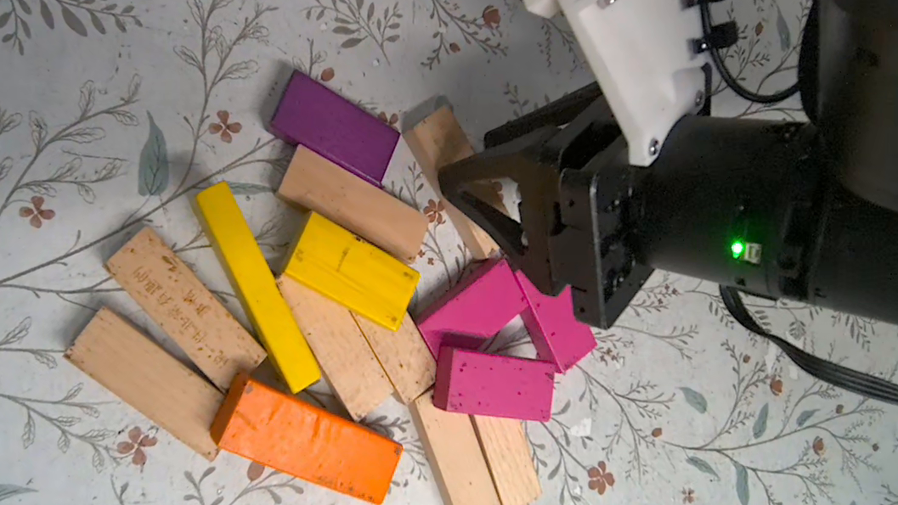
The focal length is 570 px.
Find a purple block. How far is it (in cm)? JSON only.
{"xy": [316, 119], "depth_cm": 26.9}
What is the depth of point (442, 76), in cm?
30.8
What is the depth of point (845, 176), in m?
0.147
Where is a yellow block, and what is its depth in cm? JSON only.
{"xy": [339, 264], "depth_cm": 25.5}
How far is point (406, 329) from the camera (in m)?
0.279
